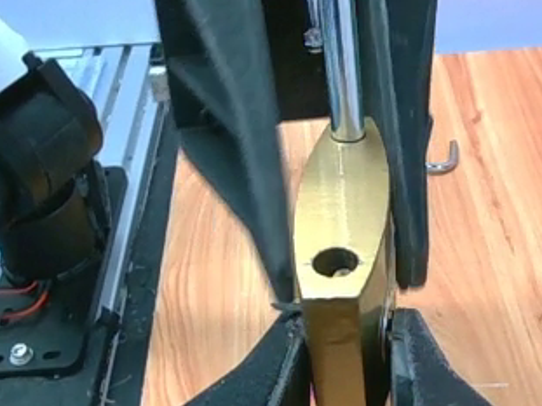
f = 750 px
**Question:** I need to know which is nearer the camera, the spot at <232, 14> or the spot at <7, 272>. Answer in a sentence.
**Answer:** It looks like the spot at <232, 14> is nearer.

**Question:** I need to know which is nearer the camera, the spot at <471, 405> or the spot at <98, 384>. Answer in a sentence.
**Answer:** It looks like the spot at <471, 405> is nearer.

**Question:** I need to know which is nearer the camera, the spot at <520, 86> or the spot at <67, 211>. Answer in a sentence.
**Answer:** It looks like the spot at <67, 211> is nearer.

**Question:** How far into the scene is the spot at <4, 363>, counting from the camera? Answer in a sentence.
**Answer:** That's 49.0 cm.

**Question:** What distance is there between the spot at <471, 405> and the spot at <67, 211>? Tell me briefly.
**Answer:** Looks like 44.5 cm.

